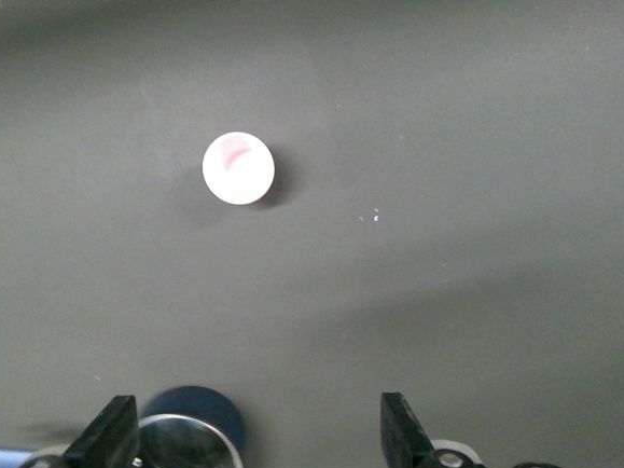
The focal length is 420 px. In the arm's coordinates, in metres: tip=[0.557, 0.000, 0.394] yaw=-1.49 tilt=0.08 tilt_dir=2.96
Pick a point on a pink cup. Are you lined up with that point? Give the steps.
Pink cup: pixel (238, 168)
Going straight down, the gripper lands at: (285, 263)
Error right in the image ≈ -0.051 m
Error up in the image ≈ 0.119 m
Image right, in the arm's axes = (cos(yaw), sin(yaw)) = (cos(-1.49), sin(-1.49)) = (0.081, -0.997)
Image up, in the arm's axes = (-sin(yaw), cos(yaw)) = (0.997, 0.081)
Move = error right × image right + error up × image up = -0.051 × (0.081, -0.997) + 0.119 × (0.997, 0.081) = (0.115, 0.060) m
Target = tip + move = (0.557, 0.000) + (0.115, 0.060) = (0.672, 0.060) m
Distance to move = √(0.115² + 0.060²) = 0.130 m
Lined up (within 0.02 m)? 0.130 ≥ 0.02, so no
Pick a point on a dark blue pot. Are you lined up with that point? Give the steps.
Dark blue pot: pixel (198, 414)
Going straight down, the gripper lands at: (285, 263)
Error right in the image ≈ -0.110 m
Error up in the image ≈ -0.183 m
Image right, in the arm's axes = (cos(yaw), sin(yaw)) = (cos(-1.49), sin(-1.49)) = (0.081, -0.997)
Image up, in the arm's axes = (-sin(yaw), cos(yaw)) = (0.997, 0.081)
Move = error right × image right + error up × image up = -0.110 × (0.081, -0.997) + (-0.183) × (0.997, 0.081) = (-0.191, 0.095) m
Target = tip + move = (0.557, 0.000) + (-0.191, 0.095) = (0.366, 0.095) m
Distance to move = √((-0.191)² + 0.095²) = 0.213 m
Lined up (within 0.02 m)? 0.213 ≥ 0.02, so no
